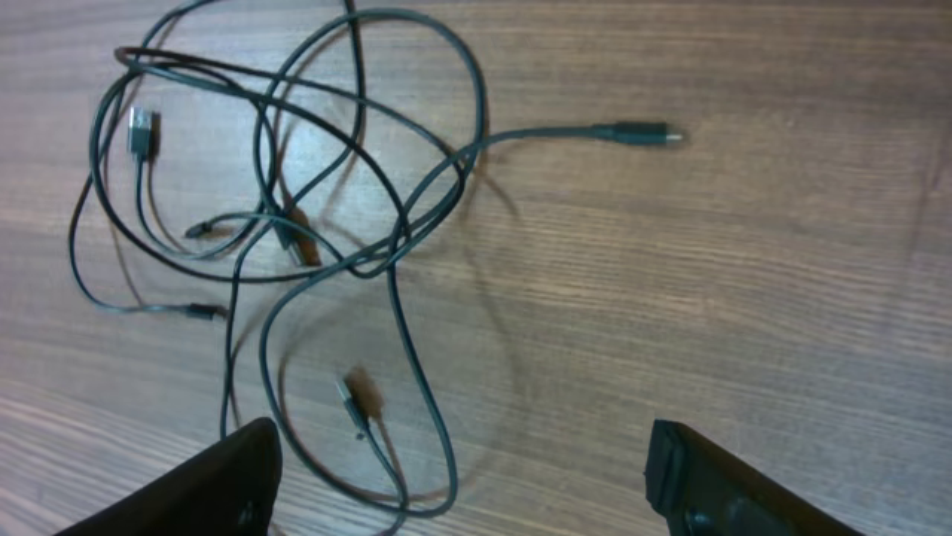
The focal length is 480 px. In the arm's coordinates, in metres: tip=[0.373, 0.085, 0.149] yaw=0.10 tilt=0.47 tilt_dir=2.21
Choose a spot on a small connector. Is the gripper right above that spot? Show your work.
Small connector: pixel (140, 116)
Going straight down, the gripper lands at: (549, 325)
Error right in the image: about -0.272 m
Error up in the image: about 0.126 m
Image right, in the arm's axes = (cos(yaw), sin(yaw)) = (cos(0.10), sin(0.10)) = (0.995, 0.100)
Image up, in the arm's axes = (-sin(yaw), cos(yaw)) = (-0.100, 0.995)
Move = error right * image right + error up * image up = -0.272 * (0.995, 0.100) + 0.126 * (-0.100, 0.995) = (-0.283, 0.098) m
New position = tip + move = (0.373, 0.085) + (-0.283, 0.098) = (0.090, 0.183) m
Distance to move = sqrt((-0.283)^2 + 0.098^2) = 0.299 m
Lined up (within 0.02 m)? 0.299 >= 0.02, so no
